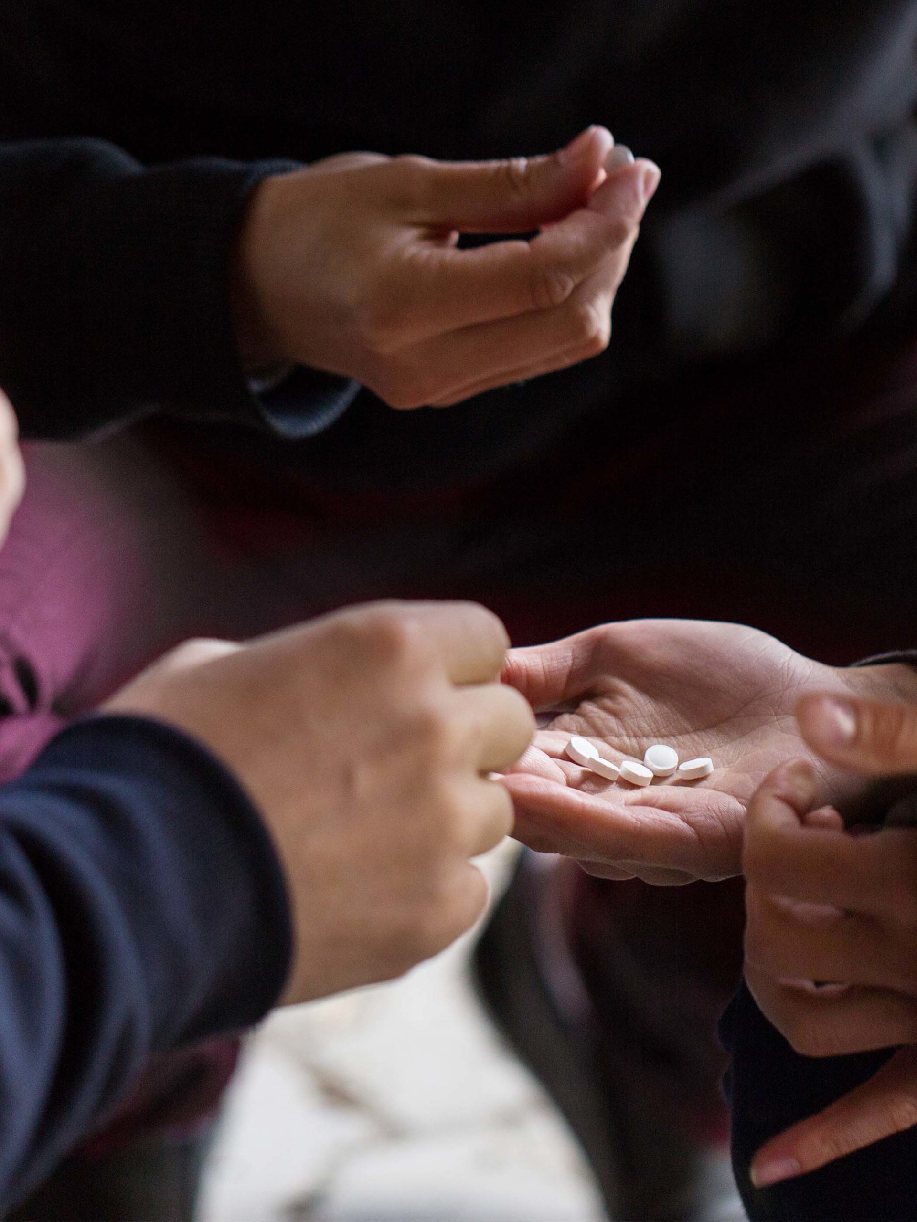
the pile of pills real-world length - 0.04 m
